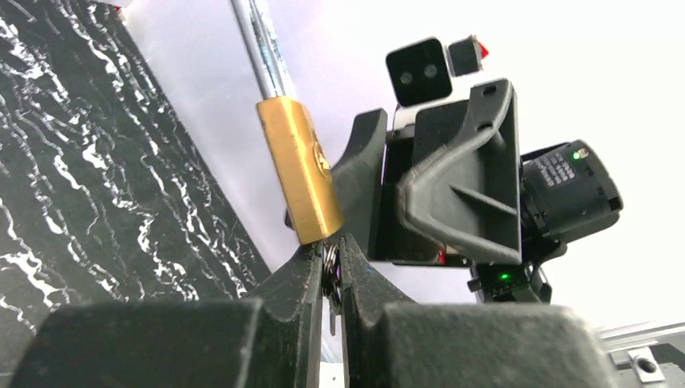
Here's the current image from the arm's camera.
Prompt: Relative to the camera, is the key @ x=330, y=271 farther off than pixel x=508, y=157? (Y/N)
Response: N

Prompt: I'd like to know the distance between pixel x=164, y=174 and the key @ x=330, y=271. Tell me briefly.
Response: A string stretched from pixel x=164, y=174 to the key @ x=330, y=271 would measure 62.0 cm.

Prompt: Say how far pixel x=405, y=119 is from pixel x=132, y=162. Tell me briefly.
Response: The 3D distance between pixel x=405, y=119 and pixel x=132, y=162 comes to 52.4 cm.

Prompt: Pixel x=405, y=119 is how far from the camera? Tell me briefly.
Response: The camera sees pixel x=405, y=119 at a depth of 24.9 cm.

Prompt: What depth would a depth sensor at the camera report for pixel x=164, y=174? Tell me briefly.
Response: From the lens, pixel x=164, y=174 is about 64.6 cm away.

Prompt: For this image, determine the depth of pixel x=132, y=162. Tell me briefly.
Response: The distance between the lens and pixel x=132, y=162 is 59.2 cm.

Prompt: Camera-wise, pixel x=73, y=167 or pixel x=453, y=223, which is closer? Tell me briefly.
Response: Between pixel x=73, y=167 and pixel x=453, y=223, the one that comes first in depth is pixel x=453, y=223.

